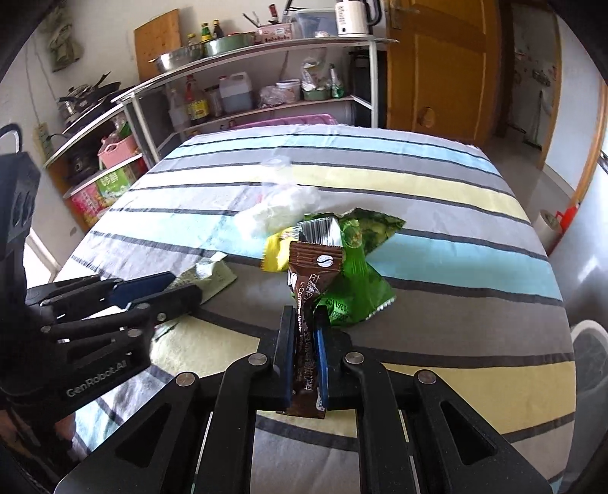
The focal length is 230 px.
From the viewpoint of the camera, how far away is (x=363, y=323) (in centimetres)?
13.2

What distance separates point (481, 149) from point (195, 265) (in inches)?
67.68

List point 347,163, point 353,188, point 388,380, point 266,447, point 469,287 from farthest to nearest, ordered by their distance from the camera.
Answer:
point 347,163 > point 353,188 > point 469,287 > point 266,447 > point 388,380

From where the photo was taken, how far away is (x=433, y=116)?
37.24 inches

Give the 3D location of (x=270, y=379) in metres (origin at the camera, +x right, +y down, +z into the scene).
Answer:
(-0.011, 0.042, 0.071)

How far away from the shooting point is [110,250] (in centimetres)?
21.0

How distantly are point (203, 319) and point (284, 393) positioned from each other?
10.0 centimetres

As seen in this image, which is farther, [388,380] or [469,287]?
[469,287]

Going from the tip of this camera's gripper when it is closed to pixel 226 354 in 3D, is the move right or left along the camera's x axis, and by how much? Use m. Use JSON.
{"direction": "left", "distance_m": 0.047}

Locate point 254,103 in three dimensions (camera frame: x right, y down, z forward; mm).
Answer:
(-248, -795, 1019)

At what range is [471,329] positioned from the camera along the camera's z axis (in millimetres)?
115

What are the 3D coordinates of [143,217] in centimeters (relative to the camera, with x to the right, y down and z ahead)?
(-20.0, -4.8, 24.3)

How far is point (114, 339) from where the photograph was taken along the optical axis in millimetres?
72

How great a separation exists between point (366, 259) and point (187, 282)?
0.129 meters

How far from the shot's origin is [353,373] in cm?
7.1

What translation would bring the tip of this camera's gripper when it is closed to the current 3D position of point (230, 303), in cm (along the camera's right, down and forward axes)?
(-5.0, -0.4, 2.2)

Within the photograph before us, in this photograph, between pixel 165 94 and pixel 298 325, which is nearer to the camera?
pixel 298 325

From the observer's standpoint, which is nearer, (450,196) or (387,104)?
(450,196)

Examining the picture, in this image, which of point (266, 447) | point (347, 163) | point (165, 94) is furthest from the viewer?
point (165, 94)

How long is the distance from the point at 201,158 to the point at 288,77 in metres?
1.077

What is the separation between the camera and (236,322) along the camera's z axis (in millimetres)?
142

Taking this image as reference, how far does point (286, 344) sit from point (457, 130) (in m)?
1.503

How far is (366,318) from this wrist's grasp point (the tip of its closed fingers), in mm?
37

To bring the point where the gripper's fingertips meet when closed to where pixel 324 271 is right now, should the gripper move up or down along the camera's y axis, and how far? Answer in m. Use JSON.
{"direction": "up", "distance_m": 0.029}

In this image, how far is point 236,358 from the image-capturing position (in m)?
0.125

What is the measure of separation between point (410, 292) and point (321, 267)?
7.3 centimetres

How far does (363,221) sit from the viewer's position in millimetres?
132
